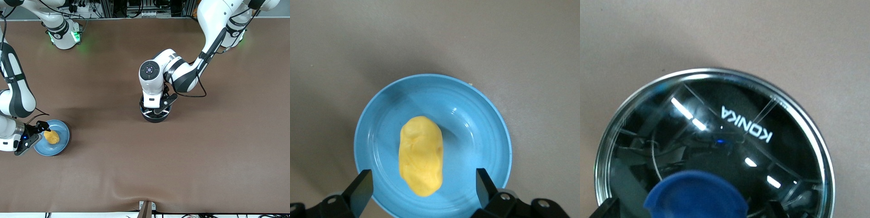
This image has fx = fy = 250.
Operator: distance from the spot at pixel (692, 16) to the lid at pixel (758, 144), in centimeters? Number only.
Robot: 14.2
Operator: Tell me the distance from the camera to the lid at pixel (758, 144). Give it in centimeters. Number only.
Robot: 18.3
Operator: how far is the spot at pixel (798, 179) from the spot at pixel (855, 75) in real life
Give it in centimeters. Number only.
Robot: 12.1
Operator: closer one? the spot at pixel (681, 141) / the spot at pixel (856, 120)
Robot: spot at pixel (681, 141)
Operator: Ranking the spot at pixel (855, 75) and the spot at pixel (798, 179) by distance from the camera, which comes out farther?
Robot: spot at pixel (855, 75)
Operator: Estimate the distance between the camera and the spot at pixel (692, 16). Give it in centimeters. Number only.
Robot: 24.4
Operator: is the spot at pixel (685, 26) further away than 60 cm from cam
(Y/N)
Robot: N
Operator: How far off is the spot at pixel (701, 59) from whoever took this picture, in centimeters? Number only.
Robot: 24.8
